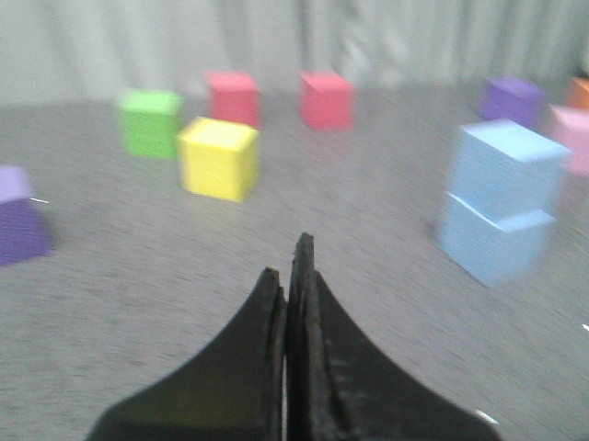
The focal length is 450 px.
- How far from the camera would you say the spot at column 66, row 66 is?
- 66 centimetres
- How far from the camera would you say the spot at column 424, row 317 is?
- 36 centimetres
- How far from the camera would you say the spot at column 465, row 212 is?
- 40 centimetres
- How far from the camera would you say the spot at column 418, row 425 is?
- 6 centimetres
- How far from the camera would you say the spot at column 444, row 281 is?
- 40 centimetres
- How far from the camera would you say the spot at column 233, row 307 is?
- 36 centimetres
